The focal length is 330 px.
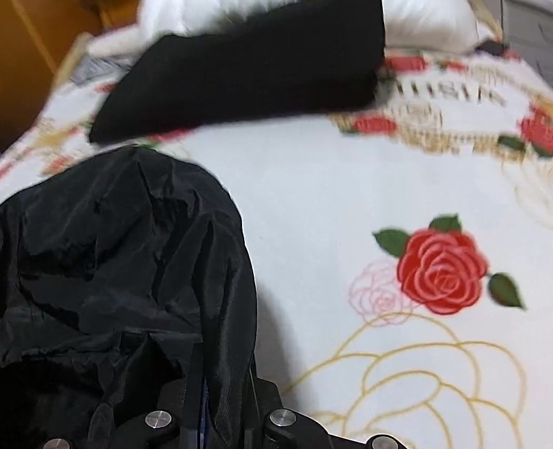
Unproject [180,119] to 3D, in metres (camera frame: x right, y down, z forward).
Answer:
(-0.145, -0.170, 0.485)

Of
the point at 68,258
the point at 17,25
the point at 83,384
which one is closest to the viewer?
the point at 83,384

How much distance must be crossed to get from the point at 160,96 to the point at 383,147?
0.339 meters

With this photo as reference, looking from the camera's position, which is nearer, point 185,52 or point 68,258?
point 68,258

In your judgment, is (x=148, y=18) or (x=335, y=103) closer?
(x=335, y=103)

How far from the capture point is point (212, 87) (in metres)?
0.453

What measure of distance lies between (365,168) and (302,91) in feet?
0.521

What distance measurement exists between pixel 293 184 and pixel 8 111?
138.1 centimetres

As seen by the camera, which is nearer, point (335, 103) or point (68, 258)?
point (68, 258)

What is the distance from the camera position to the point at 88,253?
0.561 feet

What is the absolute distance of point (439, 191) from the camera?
0.315 metres

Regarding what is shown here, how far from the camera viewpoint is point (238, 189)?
0.363 meters

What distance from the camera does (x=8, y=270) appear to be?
0.539ft

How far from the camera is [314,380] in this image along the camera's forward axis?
8.10 inches

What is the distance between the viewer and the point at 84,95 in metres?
0.886

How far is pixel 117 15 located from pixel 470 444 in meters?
1.633

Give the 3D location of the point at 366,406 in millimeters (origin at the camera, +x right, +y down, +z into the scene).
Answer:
(65, 116, 187)

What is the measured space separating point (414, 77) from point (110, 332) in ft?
2.006

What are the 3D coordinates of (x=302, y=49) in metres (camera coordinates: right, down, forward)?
(0.046, -0.250, 0.420)

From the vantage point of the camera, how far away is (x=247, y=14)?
601 mm

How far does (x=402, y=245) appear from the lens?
0.276m

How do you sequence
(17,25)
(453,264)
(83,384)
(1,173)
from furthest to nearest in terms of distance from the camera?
(17,25) > (1,173) > (453,264) > (83,384)

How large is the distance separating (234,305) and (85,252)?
4.78 inches
